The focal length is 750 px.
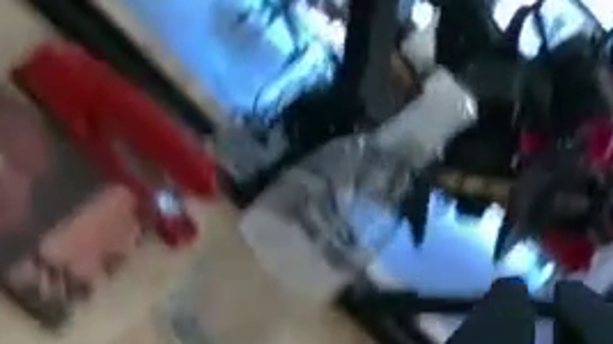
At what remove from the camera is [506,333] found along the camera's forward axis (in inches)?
3.20

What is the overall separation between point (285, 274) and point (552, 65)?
0.879ft

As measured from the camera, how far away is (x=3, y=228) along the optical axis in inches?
19.64

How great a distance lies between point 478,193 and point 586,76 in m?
0.130

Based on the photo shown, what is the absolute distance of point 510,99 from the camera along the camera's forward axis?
52.5 cm

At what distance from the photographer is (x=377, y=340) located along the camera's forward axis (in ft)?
2.502

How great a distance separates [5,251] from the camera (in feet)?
1.593

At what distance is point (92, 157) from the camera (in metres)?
0.625

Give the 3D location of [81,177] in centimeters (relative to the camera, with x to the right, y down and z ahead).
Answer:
(-15.8, 0.5, 59.4)

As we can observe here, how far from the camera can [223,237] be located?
27.70 inches

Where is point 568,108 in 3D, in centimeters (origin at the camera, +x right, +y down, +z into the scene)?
(20.8, -5.1, 56.6)

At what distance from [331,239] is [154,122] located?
208 mm

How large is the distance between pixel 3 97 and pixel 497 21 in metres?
0.420

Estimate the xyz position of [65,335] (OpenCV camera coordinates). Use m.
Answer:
(-0.135, 0.096, 0.472)

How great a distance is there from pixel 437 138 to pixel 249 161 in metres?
0.320

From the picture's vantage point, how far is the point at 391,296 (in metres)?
0.768

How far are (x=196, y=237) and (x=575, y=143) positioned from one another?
1.056 feet

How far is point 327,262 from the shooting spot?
50.7 centimetres

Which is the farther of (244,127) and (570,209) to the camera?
(244,127)
